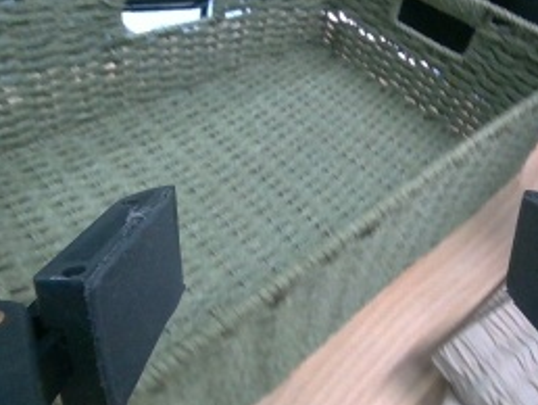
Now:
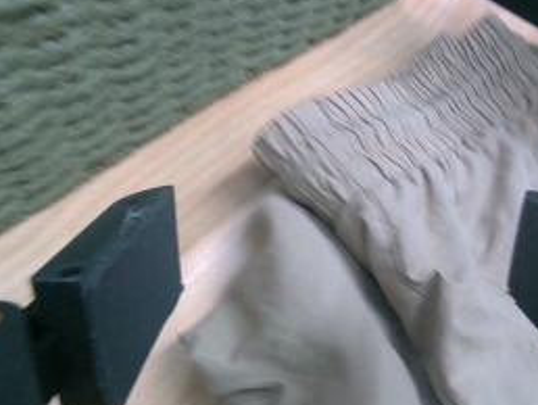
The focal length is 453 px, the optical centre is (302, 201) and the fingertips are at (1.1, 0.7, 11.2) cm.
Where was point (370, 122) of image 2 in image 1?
[525, 341]
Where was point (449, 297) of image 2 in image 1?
out of view
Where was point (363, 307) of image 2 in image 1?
out of view
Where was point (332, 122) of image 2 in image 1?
[496, 344]
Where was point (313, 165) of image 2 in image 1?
[487, 387]
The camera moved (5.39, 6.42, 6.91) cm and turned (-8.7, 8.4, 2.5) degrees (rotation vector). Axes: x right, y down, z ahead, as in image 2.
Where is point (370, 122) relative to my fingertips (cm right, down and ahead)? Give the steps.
In image 1: (525, 341)
Lens distortion: small
Corrected for the turn = (525, 341) rotated by (8.7, -8.4, -2.5) degrees = (446, 255)
Parallax in y = 255 − 122 = 133 px
Pixels from centre = 255 − 201 = 54 px
Depth = (focal length × move down − pixels from centre × move ahead) ÷ parallax = (453 × 6.42 − 54 × 6.91) ÷ 133 = (2908.26 − 373.14) ÷ 133 = 2535.12 ÷ 133 = 19.1 cm
Right of the camera = (x − centre x) × depth ÷ focal length = (370 − 302) × 19.1 ÷ 453 = 2.9 cm
Down from the camera = (y − centre y) × depth ÷ focal length = (122 − 201) × 19.1 ÷ 453 = -3.3 cm
From the fingertips = (right, down, depth) − fingertips = (2.9, -3.3, 19.1) − (1.1, 0.7, 11.2) = (1.8, -4.0, 7.9) cm
Between the fingers? no
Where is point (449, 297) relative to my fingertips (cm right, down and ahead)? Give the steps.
In image 1: out of view, so can't triangulate
Depth by eye ≈ 14.4 cm
Right of the camera = (x − centre x) × depth ÷ focal length = (449 − 302) × 14.4 ÷ 453 = 4.7 cm
Down from the camera = (y − centre y) × depth ÷ focal length = (297 − 201) × 14.4 ÷ 453 = 3.1 cm
From the fingertips = (right, down, depth) − fingertips = (4.7, 3.1, 14.4) − (1.1, 0.7, 11.2) = (3.6, 2.4, 3.2) cm
Between the fingers? no
